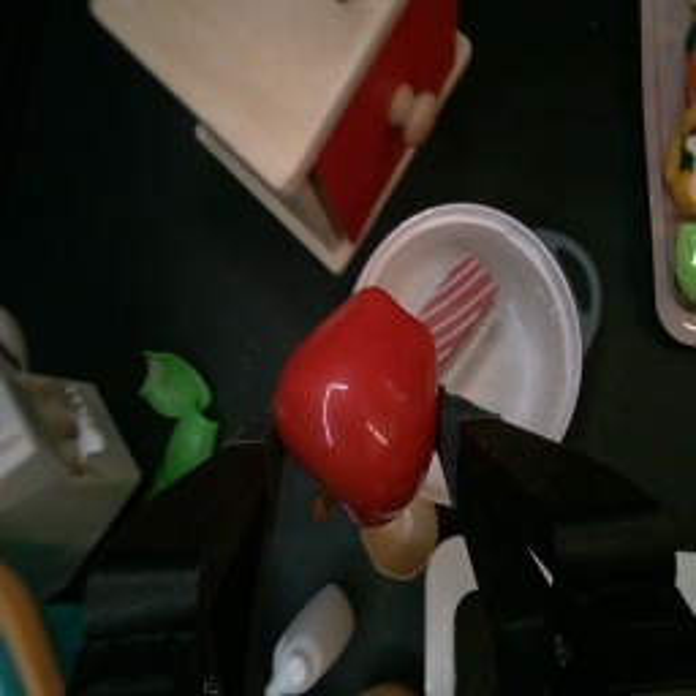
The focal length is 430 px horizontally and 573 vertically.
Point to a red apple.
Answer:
(360,403)

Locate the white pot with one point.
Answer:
(517, 322)

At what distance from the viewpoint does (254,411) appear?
323 mm
